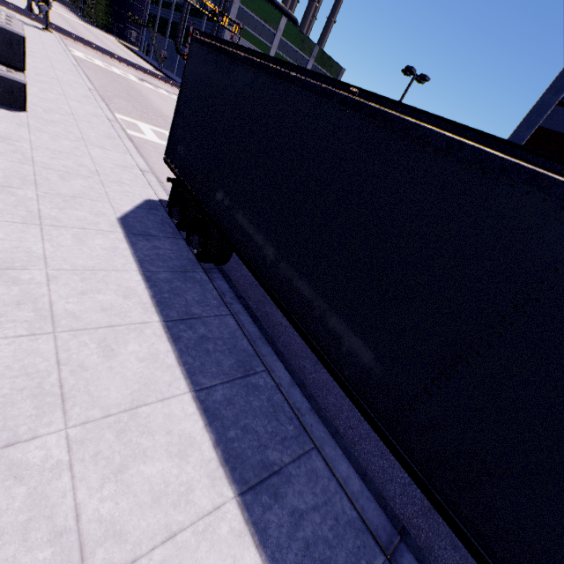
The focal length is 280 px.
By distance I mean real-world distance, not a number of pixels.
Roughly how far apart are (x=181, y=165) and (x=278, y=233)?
12.5 feet

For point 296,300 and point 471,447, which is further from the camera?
point 296,300

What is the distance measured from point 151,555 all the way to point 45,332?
2604 millimetres

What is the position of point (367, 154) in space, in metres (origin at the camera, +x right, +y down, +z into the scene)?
(0.95, -1.40, 3.10)

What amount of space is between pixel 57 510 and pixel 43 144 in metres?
8.47

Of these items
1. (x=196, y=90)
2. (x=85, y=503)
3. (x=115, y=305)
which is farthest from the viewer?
(x=196, y=90)

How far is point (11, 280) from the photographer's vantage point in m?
3.69

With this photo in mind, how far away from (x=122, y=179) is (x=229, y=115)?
4.19 meters

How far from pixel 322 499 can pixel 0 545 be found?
2.81m

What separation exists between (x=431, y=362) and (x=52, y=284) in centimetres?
483

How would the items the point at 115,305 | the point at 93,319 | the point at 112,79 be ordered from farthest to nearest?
1. the point at 112,79
2. the point at 115,305
3. the point at 93,319

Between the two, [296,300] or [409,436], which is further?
[296,300]

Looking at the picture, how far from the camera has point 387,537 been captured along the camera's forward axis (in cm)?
316

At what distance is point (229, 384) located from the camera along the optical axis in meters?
3.88

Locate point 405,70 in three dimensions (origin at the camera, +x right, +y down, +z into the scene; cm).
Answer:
(982, -1673, 2236)

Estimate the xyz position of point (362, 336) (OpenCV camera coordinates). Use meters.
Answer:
(0.91, 0.61, 3.18)

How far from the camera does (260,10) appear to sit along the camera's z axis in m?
41.8

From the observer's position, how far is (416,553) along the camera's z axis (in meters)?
3.37

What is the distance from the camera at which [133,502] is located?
8.13 feet

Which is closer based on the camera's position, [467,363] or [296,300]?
[467,363]

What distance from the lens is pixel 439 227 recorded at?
259 cm

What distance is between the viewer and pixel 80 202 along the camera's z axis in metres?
5.84

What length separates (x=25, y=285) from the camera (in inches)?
147
